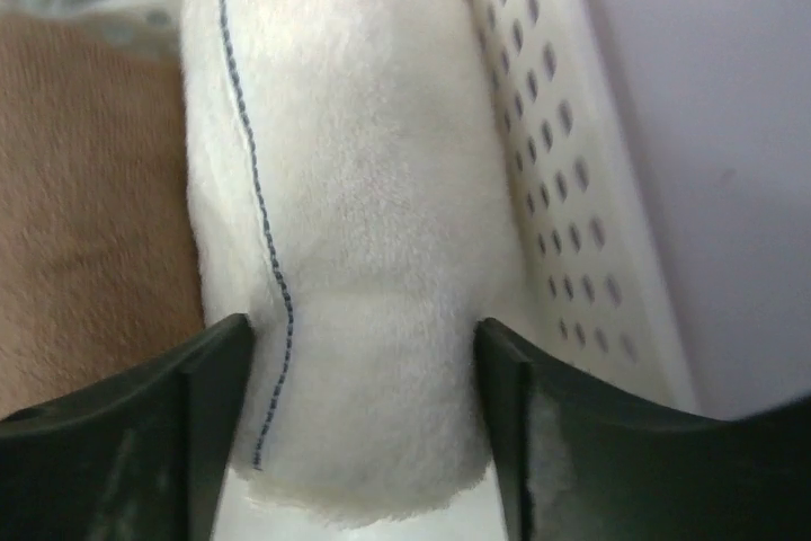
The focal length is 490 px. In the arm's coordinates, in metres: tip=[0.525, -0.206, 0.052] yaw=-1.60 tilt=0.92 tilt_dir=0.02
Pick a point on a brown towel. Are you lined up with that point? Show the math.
Brown towel: pixel (60, 109)
Going straight down, the gripper lands at: (364, 329)
Error right in the picture ~ -0.081 m
Error up in the picture ~ 0.061 m
Picture right, in the arm's axes = (cos(yaw), sin(yaw)) = (cos(-1.60), sin(-1.60)) = (-0.029, -1.000)
Picture up, in the arm's axes = (-sin(yaw), cos(yaw)) = (1.000, -0.029)
Move = error right * picture right + error up * picture up = -0.081 * (-0.029, -1.000) + 0.061 * (1.000, -0.029) = (0.063, 0.079) m
Target = tip + move = (0.525, -0.206) + (0.063, 0.079) = (0.588, -0.127) m
Distance to move = sqrt(0.063**2 + 0.079**2) = 0.101 m
Lined up (within 0.02 m)? 0.101 >= 0.02, so no
